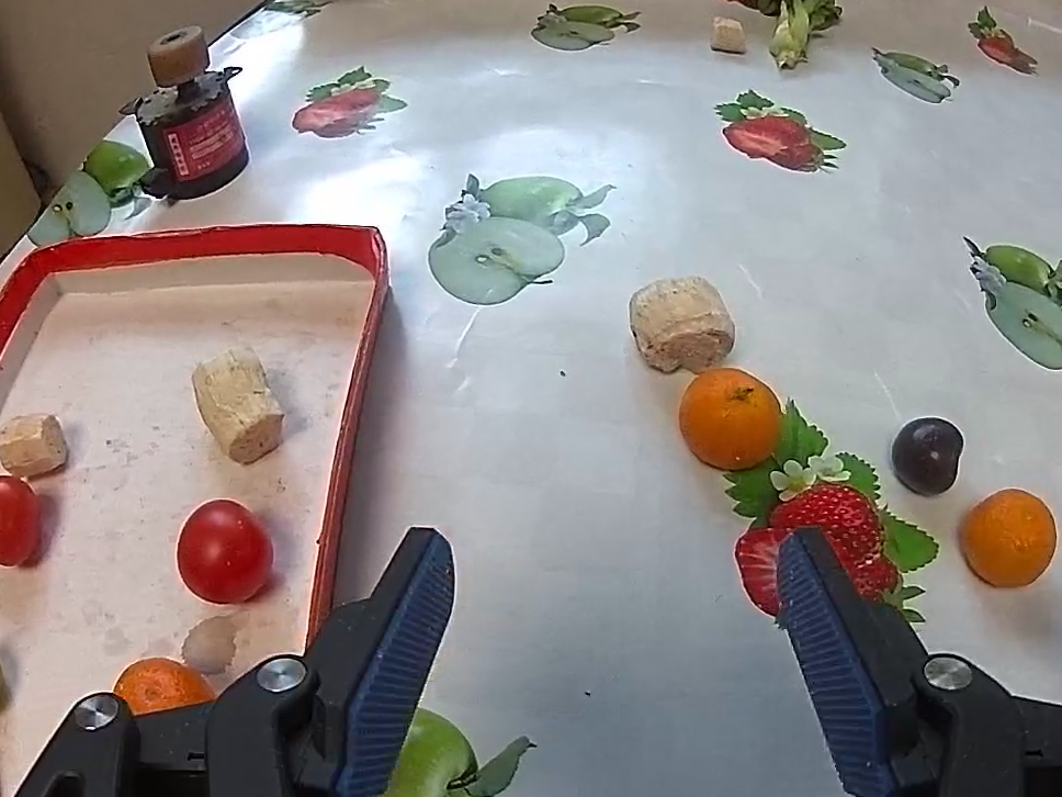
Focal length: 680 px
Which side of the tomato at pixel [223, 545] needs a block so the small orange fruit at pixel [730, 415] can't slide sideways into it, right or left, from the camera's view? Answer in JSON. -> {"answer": "right"}
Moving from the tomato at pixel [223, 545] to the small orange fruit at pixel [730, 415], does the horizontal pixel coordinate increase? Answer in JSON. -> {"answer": "yes"}
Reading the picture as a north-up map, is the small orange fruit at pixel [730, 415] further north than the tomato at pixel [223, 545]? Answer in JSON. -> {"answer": "yes"}
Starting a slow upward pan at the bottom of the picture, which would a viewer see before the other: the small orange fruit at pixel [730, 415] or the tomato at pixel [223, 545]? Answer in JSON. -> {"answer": "the tomato"}
